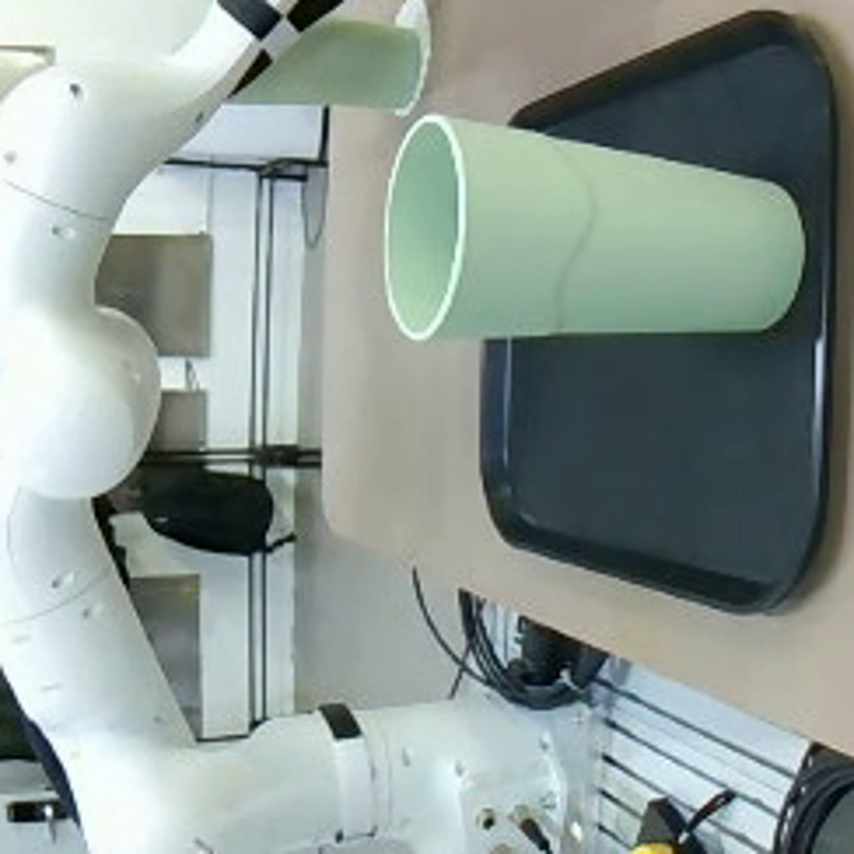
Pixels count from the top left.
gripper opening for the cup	0.076 m.
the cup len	0.174 m.
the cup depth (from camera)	0.460 m.
